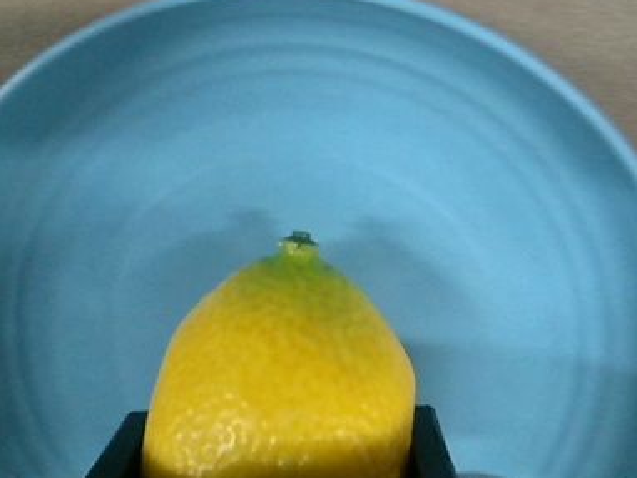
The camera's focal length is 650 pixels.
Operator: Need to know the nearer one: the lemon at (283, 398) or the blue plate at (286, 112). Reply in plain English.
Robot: Looking at the lemon at (283, 398) and the blue plate at (286, 112), what sits nearer the lens is the lemon.
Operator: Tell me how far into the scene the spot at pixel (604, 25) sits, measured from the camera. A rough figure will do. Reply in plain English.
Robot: The distance from the camera to the spot at pixel (604, 25) is 155 mm.
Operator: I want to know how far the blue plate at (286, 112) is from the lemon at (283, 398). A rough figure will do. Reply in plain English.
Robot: Taking depth into account, the blue plate at (286, 112) and the lemon at (283, 398) are 72 mm apart.
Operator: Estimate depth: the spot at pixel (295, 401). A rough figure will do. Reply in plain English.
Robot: The distance between the camera and the spot at pixel (295, 401) comes out to 121 mm.
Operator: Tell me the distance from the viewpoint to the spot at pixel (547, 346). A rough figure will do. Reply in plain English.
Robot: From where the picture was taken, the spot at pixel (547, 346) is about 171 mm away.
